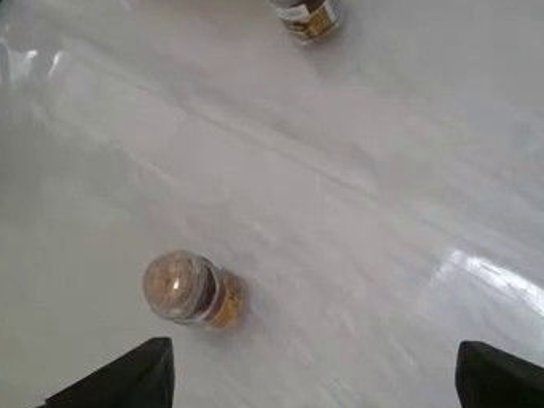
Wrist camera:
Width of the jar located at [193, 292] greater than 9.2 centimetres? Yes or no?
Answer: no
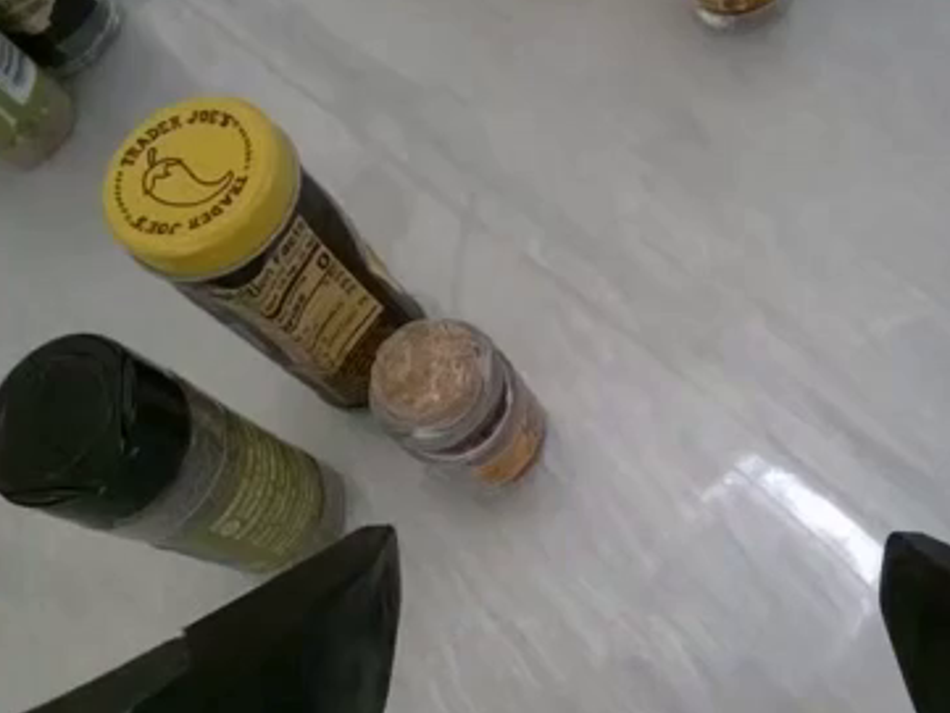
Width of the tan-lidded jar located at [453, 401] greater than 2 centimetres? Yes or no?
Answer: yes
